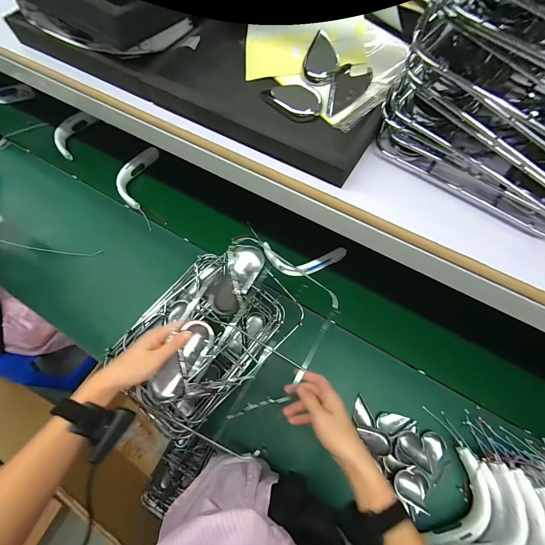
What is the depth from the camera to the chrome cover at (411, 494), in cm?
55.6
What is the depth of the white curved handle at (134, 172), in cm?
89.3
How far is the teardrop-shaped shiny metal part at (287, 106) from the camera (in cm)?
35.4
